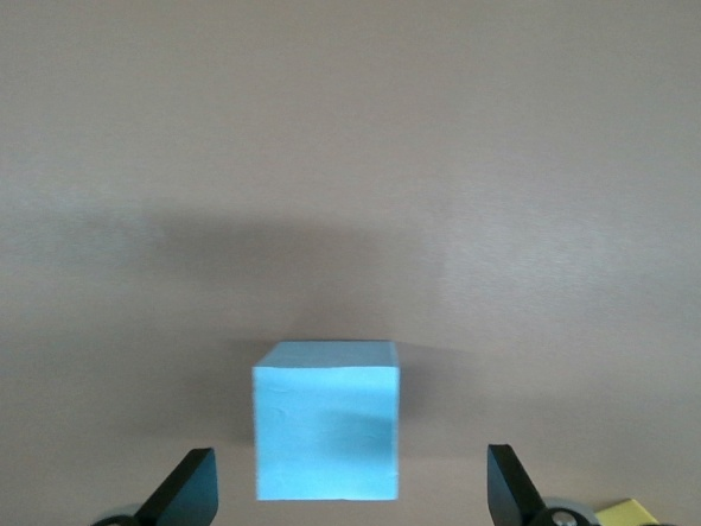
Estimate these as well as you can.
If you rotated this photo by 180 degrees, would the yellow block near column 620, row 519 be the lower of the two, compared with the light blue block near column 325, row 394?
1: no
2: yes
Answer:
1
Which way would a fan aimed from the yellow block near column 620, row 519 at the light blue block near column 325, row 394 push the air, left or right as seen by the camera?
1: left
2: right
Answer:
1
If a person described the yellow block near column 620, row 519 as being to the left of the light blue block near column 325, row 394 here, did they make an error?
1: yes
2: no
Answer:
1
